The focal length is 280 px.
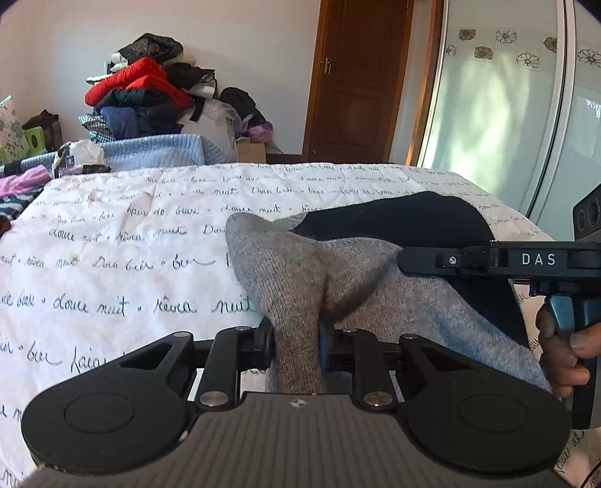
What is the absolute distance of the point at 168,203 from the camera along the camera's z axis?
1.189 ft

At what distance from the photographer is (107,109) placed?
1.178 m

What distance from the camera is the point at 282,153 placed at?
2.341 m

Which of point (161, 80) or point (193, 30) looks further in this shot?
point (193, 30)

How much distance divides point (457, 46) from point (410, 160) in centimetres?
75.3

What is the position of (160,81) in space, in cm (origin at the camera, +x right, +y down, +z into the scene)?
(-78.5, -97.9, 125.0)

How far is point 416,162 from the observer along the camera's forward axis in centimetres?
148.2

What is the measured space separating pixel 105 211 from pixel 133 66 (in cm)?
145.5

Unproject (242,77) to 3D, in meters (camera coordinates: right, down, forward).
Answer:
(-0.437, -1.396, 1.906)

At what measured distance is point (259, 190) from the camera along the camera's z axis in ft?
1.394

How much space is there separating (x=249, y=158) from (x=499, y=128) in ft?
5.161

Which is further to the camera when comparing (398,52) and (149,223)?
(398,52)

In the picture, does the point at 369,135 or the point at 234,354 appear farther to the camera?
the point at 369,135

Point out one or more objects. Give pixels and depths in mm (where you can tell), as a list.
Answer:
- blanket (157, 149): 741 mm
- grey-and-black knitted garment (348, 277)
- sock (300, 285)
- quilt (132, 241): 276 mm
- door (357, 83): 2120 mm

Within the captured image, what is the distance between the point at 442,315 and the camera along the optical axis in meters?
0.172

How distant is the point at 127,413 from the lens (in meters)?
0.048

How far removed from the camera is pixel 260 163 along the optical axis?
1.917m

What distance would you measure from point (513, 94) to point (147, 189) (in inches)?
51.44
